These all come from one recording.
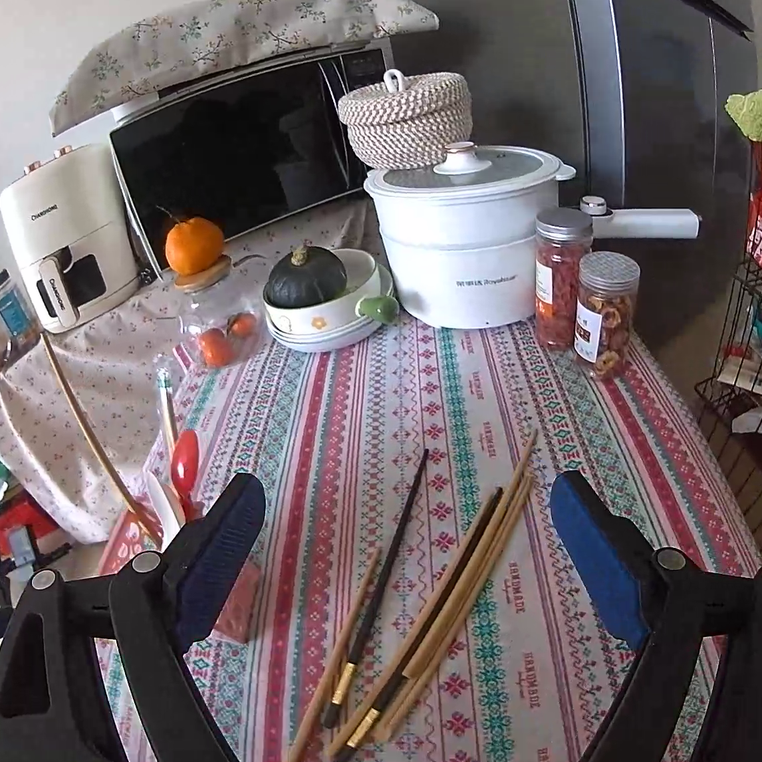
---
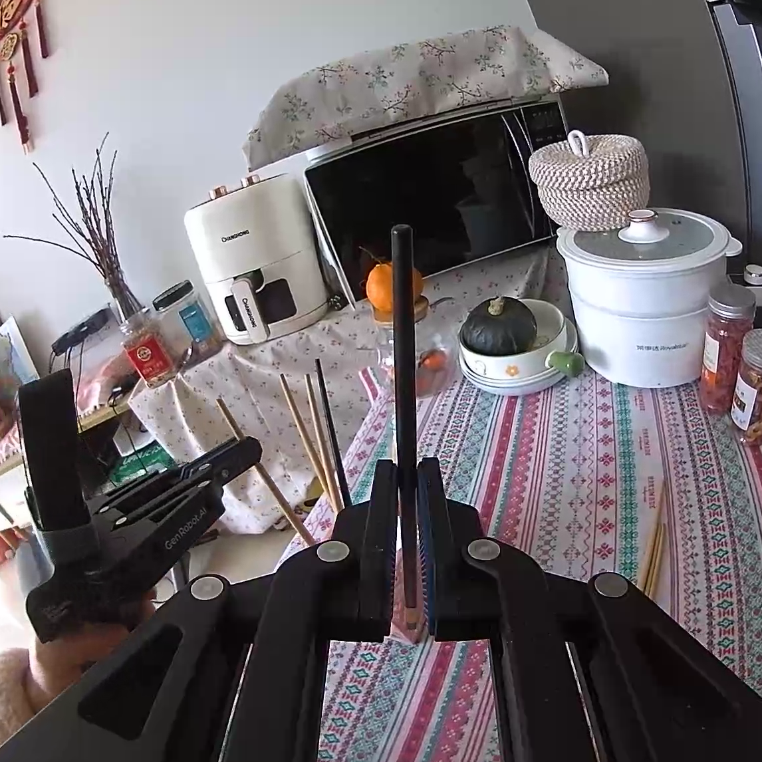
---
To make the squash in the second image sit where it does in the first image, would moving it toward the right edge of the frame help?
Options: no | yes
no
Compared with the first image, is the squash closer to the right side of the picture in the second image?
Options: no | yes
yes
